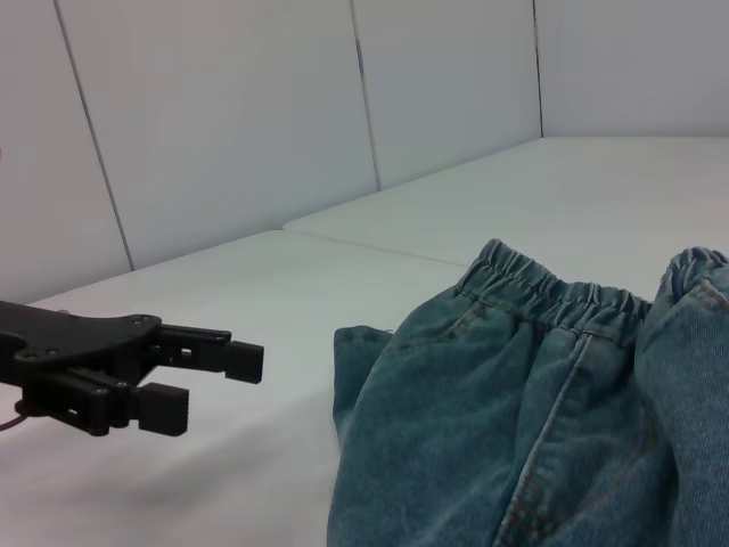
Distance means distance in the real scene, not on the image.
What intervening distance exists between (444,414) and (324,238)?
0.528 meters

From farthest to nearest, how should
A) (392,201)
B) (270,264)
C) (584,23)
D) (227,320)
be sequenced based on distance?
(584,23)
(392,201)
(270,264)
(227,320)

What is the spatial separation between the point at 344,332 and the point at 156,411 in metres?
0.156

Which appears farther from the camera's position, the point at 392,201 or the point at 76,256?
the point at 392,201

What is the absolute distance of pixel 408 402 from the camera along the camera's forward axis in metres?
0.360

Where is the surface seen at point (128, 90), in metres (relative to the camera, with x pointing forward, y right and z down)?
(0.820, -0.286, -0.217)

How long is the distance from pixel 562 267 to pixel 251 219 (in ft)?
1.536

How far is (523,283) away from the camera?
40.8 cm

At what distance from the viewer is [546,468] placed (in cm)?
29.0

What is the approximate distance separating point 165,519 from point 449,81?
89.3 cm

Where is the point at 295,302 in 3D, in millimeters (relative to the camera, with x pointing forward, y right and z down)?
(650, -71, 26)

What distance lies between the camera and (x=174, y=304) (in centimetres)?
70.1

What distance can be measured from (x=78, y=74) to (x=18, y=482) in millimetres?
515

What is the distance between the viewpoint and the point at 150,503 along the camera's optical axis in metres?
0.388

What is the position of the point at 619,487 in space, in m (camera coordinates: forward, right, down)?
(0.274, 0.098, 0.084)

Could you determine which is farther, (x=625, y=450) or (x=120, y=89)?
(x=120, y=89)

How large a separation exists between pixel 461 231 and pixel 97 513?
50.7 cm

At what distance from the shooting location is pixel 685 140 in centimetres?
106.0

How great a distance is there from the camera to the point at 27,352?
339mm

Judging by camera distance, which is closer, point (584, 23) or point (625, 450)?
point (625, 450)

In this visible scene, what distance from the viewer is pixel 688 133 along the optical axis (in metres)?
1.070

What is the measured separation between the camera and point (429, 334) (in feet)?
1.328

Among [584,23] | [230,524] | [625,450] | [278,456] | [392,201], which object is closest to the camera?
[625,450]
